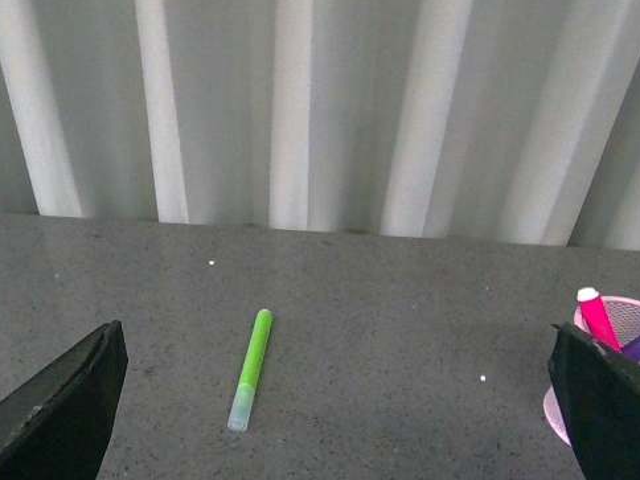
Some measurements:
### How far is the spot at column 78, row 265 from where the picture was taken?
Around 582 millimetres.

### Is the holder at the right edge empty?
No, there are items inside it.

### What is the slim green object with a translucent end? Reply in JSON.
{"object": "marker"}

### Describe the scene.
A green marker with a translucent end lies on a dark grey speckled surface in front of a pale grey curtain. At the right edge, a pink holder contains a bright pink pen and something purple. Two dark gripper fingers reach in from the lower left and right.

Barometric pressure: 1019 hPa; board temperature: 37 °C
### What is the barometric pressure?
The barometric pressure is 1019 hPa.

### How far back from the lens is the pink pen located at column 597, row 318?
Looks like 390 millimetres.

